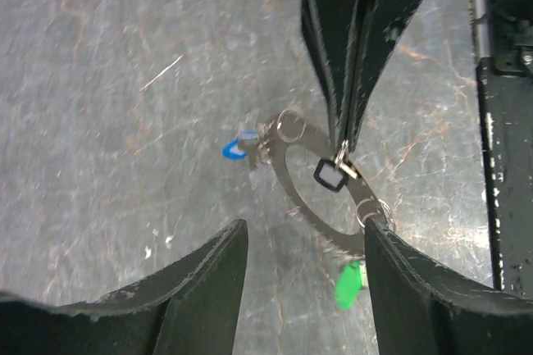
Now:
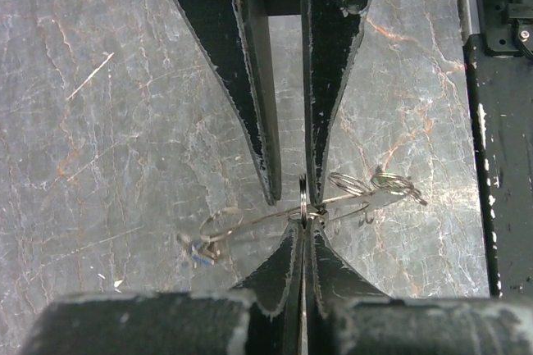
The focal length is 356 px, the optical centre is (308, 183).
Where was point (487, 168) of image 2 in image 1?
[493, 165]
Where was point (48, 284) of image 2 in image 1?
[110, 236]
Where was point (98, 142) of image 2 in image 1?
[163, 124]
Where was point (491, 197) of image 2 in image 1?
[496, 190]
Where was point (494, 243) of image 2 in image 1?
[498, 228]
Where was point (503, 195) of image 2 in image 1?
[506, 188]
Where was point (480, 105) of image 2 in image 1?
[488, 114]
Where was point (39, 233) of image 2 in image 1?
[107, 194]
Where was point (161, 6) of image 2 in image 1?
[224, 22]
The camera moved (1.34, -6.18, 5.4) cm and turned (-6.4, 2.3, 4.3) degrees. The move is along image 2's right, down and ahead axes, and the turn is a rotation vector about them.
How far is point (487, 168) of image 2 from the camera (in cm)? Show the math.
In image 1: (493, 165)
Lens distortion: small
Without the rotation = (493, 165) rotated by (6.4, -2.3, -4.3) degrees = (474, 112)
Parallax in y = 112 - 168 = -56 px
Pixels from centre = 112 - 183 = -71 px
Depth = (focal length * move down - pixels from centre * move ahead) / parallax = (356 * (-6.18) - (-71) * 5.4) / (-56) = (-2200.08 - (-383.4)) / (-56) = -1816.68 / (-56) = 32.4 cm
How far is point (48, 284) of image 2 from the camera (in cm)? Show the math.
In image 1: (110, 236)
Lens distortion: small
Without the rotation = (110, 236) rotated by (6.4, -2.3, -4.3) degrees = (97, 212)
Parallax in y = 212 - 284 = -72 px
Pixels from centre = 212 - 183 = 29 px
Depth = (focal length * move down - pixels from centre * move ahead) / parallax = (356 * (-6.18) - 29 * 5.4) / (-72) = (-2200.08 - 156.6) / (-72) = -2356.68 / (-72) = 32.7 cm
